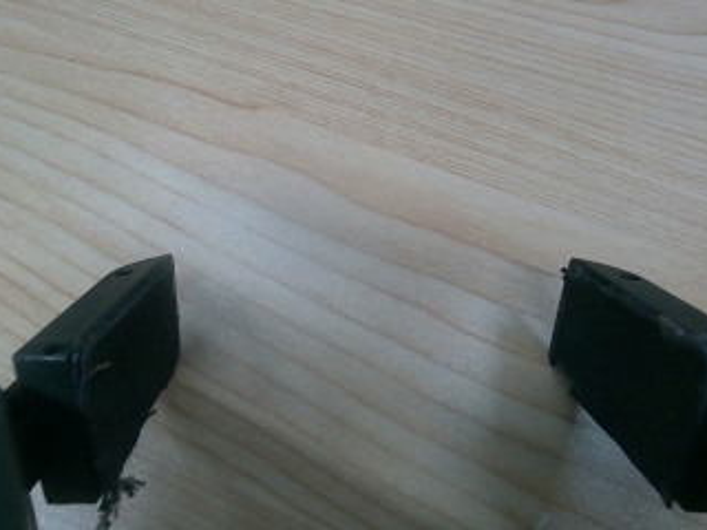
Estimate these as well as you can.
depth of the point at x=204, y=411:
11 cm
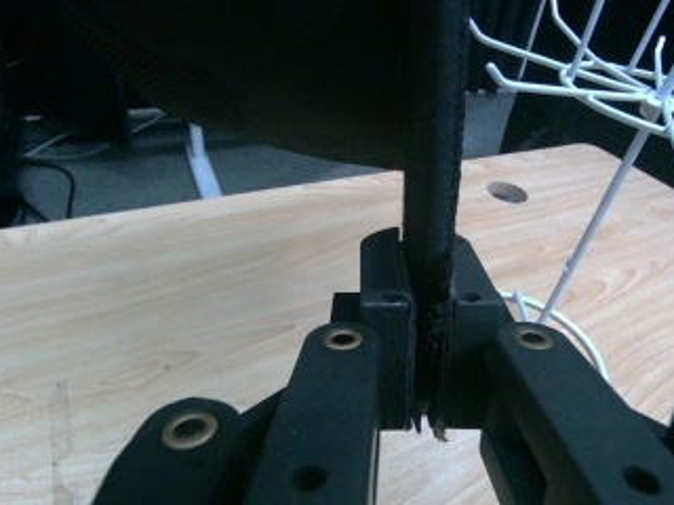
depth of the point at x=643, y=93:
22 cm
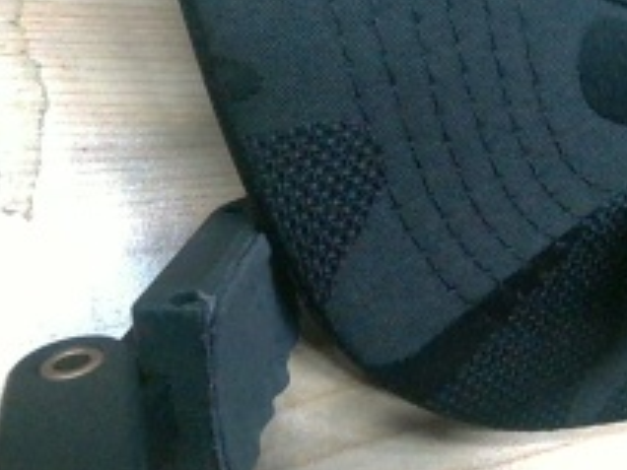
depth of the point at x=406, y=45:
8 cm
